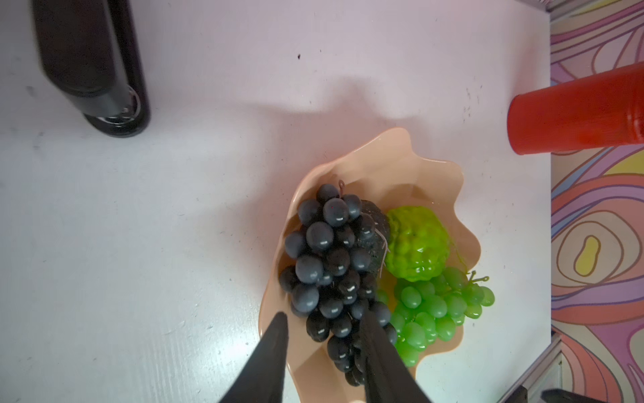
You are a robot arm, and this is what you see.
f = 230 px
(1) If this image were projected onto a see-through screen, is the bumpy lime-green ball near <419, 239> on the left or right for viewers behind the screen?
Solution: left
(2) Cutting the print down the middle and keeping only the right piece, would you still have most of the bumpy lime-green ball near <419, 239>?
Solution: yes
